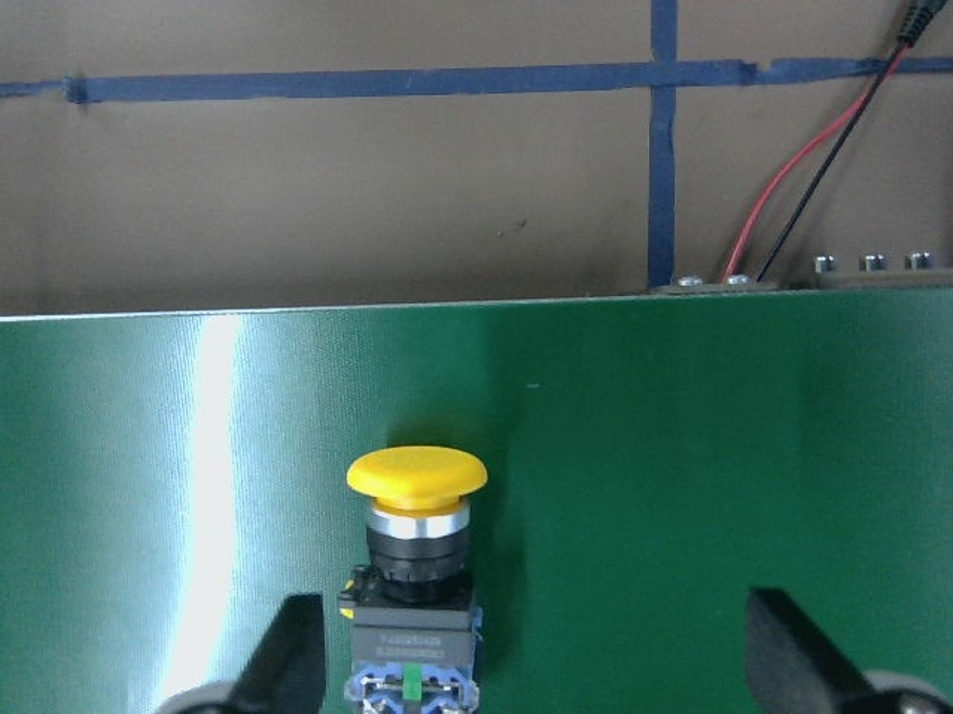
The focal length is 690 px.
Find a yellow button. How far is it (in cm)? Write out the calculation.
Location: (419, 479)
Endpoints: (347, 481), (484, 481)
Apparent span = 484 - 347 = 137 px
True span ≈ 3.9 cm
Depth = focal length × true span / apparent span = 690 × 3.9 / 137 = 19.6 cm
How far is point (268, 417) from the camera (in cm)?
21.7
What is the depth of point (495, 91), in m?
0.275
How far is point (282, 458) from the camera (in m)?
0.218
